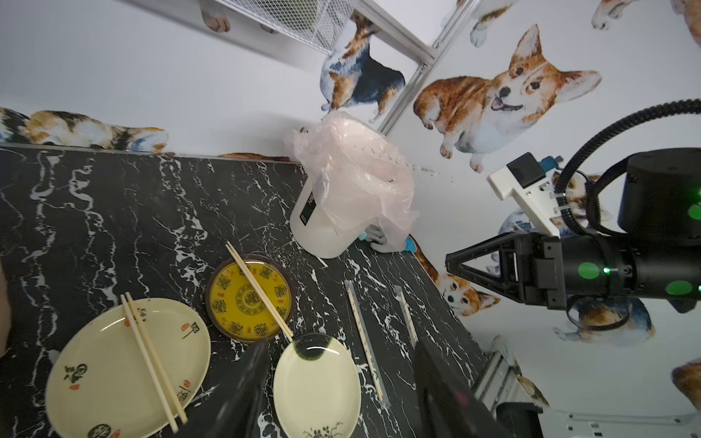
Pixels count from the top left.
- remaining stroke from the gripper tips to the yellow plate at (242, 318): 0.217 metres
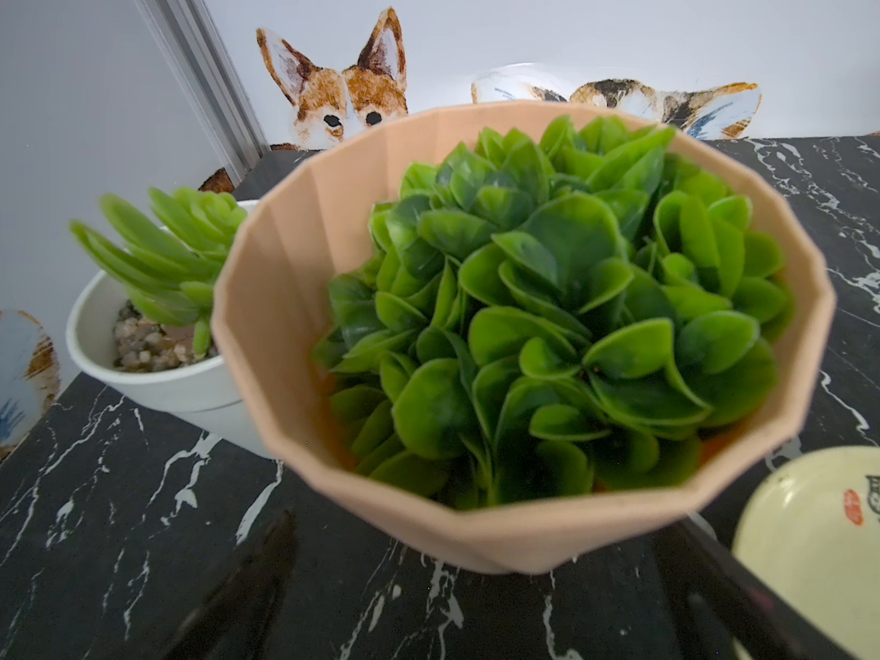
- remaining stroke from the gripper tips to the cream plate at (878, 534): 0.027 metres
